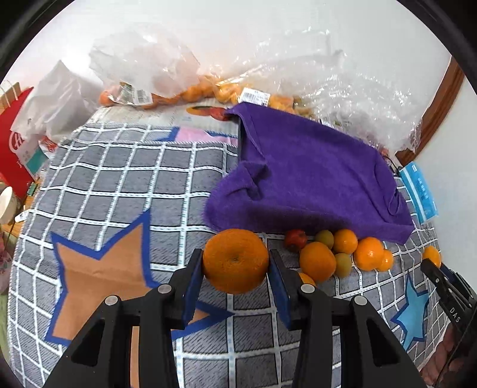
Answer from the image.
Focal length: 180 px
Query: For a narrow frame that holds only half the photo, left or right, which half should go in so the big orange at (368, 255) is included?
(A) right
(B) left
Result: (A) right
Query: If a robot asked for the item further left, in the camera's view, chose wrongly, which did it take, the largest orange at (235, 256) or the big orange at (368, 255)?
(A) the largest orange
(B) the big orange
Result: (B) the big orange
